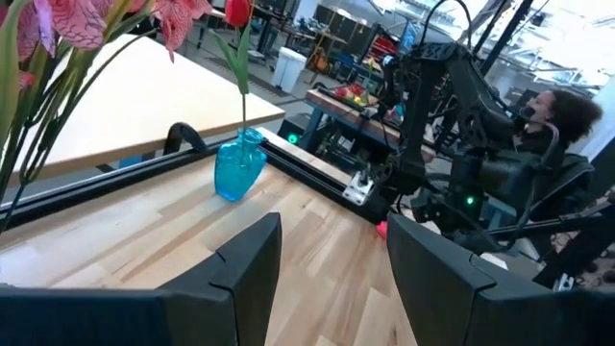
* **the blue vase located at (240, 158) physical width:** 3 inches
* **max dimension of the blue vase located at (240, 158):** 5 inches
